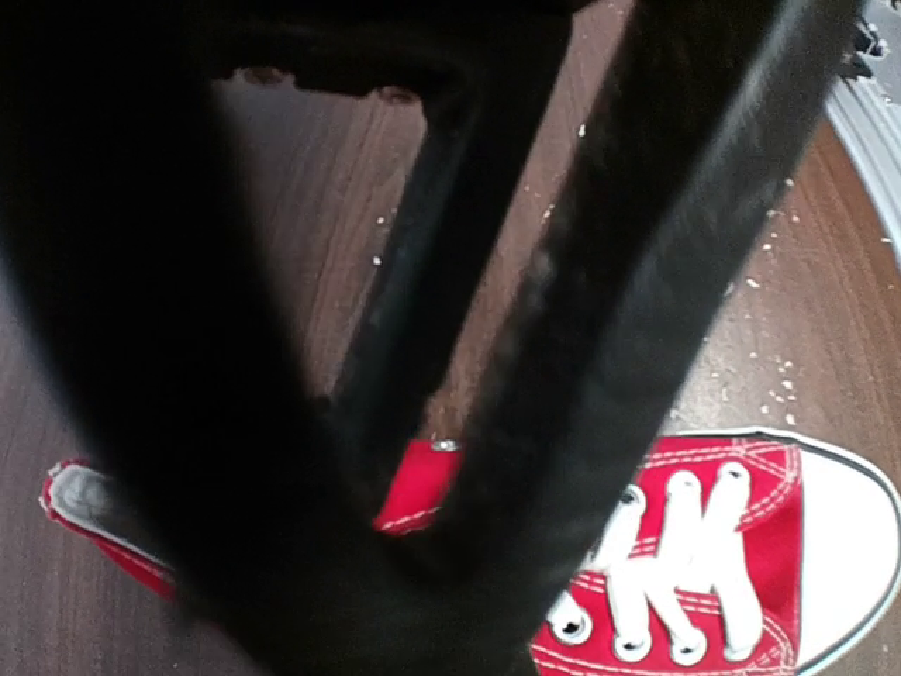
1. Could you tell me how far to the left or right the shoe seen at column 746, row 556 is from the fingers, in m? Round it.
0.07 metres to the right.
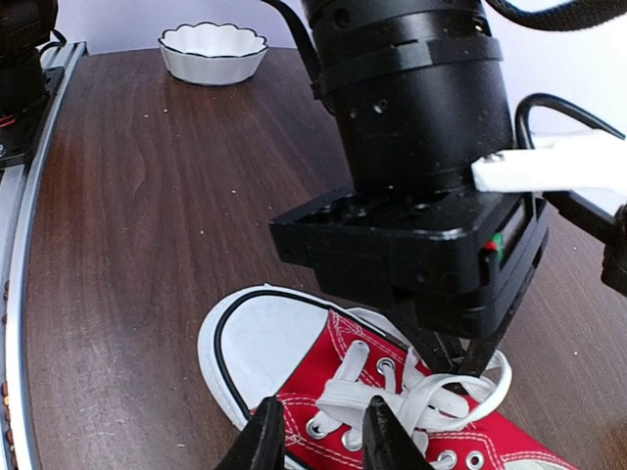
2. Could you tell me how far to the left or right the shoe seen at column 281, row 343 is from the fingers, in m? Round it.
0.02 metres to the left.
